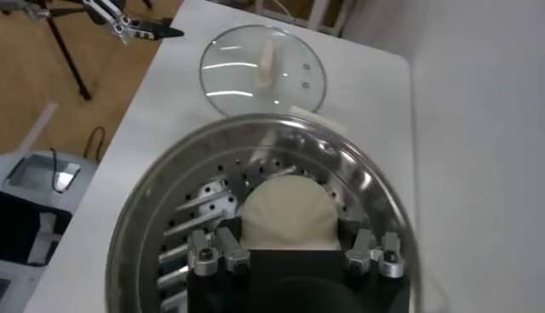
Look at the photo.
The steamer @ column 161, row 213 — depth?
I'd say 32.7 cm.

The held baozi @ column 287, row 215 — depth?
I'd say 22.9 cm.

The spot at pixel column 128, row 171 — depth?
I'd say 49.1 cm.

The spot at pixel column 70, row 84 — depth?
I'd say 135.6 cm.

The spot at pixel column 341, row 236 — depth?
I'd say 21.9 cm.

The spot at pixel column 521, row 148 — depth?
I'd say 37.3 cm.

